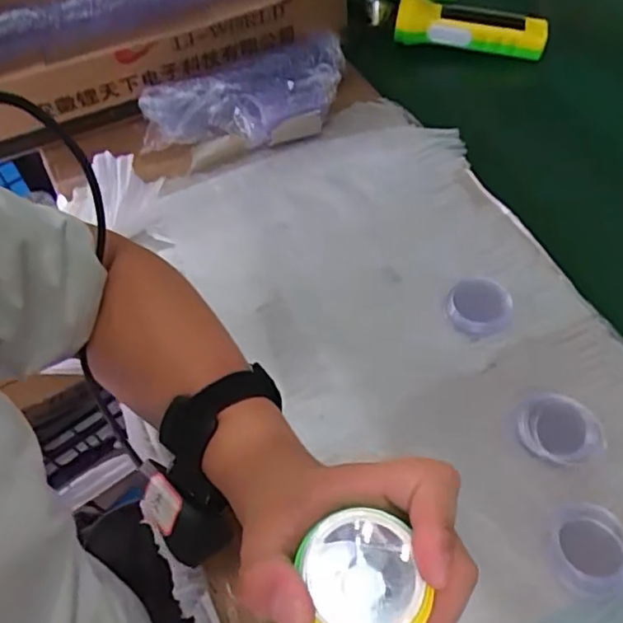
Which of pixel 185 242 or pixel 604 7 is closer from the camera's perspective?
pixel 185 242

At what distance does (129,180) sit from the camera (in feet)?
1.691

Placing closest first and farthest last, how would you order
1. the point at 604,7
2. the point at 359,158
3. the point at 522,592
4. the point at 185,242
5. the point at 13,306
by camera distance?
the point at 13,306
the point at 522,592
the point at 185,242
the point at 359,158
the point at 604,7

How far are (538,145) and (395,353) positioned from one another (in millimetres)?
542

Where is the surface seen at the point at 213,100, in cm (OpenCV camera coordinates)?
(-8.8, -19.1, 56.2)

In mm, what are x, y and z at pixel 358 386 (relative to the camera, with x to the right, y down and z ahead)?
(34, 54, 447)

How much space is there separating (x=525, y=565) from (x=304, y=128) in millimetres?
414

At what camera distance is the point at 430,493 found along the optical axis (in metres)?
0.232

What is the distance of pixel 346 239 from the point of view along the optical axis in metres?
0.519

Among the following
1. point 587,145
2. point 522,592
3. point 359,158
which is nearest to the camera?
point 522,592

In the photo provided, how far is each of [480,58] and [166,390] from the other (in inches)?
19.93

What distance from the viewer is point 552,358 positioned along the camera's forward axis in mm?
451

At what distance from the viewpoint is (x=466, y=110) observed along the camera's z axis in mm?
774

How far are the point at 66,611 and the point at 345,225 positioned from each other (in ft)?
1.140

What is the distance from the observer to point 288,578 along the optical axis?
0.221 metres

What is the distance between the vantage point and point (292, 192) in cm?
55.3

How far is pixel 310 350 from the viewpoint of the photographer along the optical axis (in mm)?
460

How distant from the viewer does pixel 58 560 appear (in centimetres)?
29.7

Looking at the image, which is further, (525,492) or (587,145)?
(587,145)

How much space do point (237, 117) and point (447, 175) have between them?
0.197m

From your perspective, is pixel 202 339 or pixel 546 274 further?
pixel 546 274

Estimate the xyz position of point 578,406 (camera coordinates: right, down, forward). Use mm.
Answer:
(178, 64, 415)

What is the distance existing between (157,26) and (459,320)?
1.225ft
